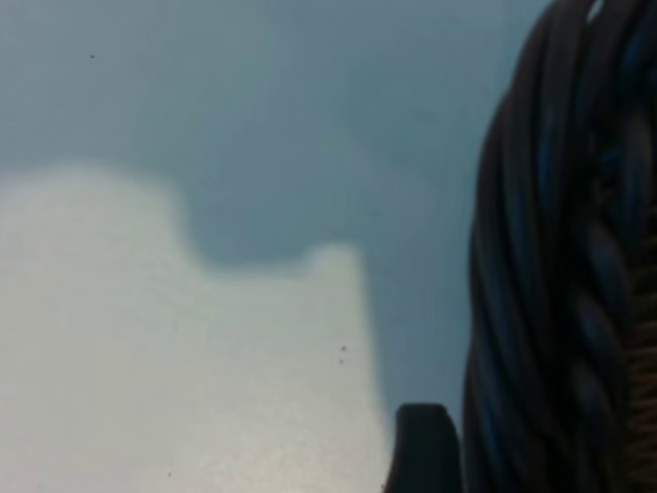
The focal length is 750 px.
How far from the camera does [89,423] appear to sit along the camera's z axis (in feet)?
0.48

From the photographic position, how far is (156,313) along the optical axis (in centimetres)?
14.3

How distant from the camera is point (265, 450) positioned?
14.8 centimetres

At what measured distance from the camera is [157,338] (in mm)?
143

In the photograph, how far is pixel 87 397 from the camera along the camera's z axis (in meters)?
0.14

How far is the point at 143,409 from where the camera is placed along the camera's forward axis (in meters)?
0.15

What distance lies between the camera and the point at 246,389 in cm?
14.6

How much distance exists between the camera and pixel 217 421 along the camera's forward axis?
0.15 m
